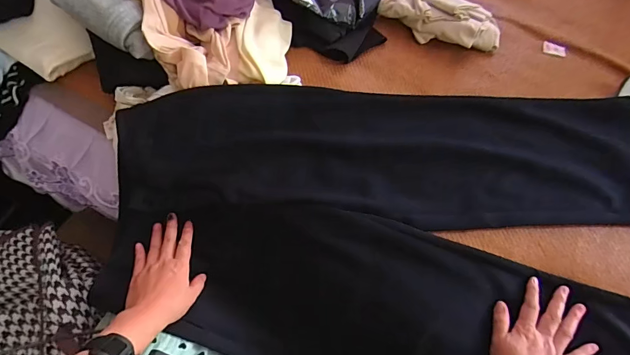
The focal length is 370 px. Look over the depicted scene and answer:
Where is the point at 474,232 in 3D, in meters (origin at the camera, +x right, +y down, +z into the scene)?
(0.248, 0.085, 0.582)

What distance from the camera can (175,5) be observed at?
60.7 cm

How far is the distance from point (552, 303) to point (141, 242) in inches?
24.42

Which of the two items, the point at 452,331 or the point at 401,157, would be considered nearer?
the point at 452,331

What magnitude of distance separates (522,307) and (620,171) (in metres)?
0.291

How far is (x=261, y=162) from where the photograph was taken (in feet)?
1.938

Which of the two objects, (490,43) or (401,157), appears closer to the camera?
(401,157)

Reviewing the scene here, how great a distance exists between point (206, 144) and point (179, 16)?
0.229 m

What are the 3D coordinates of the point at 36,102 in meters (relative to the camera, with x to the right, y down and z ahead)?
(-0.499, -0.134, 0.647)

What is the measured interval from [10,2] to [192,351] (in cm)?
65.2

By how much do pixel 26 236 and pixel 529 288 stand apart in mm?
886

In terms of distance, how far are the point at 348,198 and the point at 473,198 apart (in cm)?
20.0

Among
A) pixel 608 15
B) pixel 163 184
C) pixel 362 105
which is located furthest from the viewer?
pixel 608 15

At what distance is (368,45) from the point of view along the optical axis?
2.413 feet

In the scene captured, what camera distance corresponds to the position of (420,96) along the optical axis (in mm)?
694

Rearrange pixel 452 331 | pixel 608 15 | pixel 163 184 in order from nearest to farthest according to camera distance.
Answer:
pixel 452 331
pixel 163 184
pixel 608 15

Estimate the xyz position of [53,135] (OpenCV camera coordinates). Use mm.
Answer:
(-456, -73, 633)

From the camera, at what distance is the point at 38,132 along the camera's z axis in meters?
0.640

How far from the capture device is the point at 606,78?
0.711 meters

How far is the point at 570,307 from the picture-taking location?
0.538 metres

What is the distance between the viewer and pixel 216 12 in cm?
61.3

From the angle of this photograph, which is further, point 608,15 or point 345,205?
point 608,15

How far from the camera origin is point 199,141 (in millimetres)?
587
